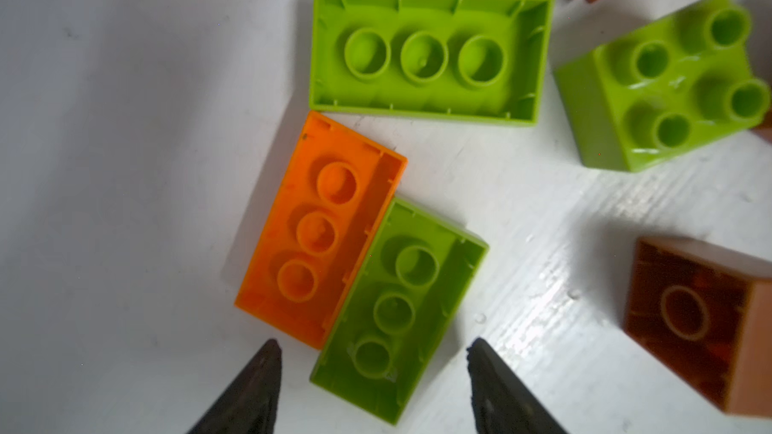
- To get my fingers lined up with the orange plate seen at column 342, row 175, which way and how far do I move sideways? Tell me briefly.
- Maybe 9 mm to the left.
- Relative to the gripper's current aim, how far over and up or down is the lime-green lego plate seen at column 422, row 53? Reply in plain English.
- Needs 15 mm to the right and 83 mm up to point at the lime-green lego plate seen at column 422, row 53.
- The small brown lego seen at column 706, row 297 is on the left or the right of the end effector? Tell me briefly.
- Right, judging by the image.
- How much farther forward along the gripper's axis is the lime-green lego plate seen at column 422, row 53 than the fingertips? Tell me briefly.
- 29 mm forward.
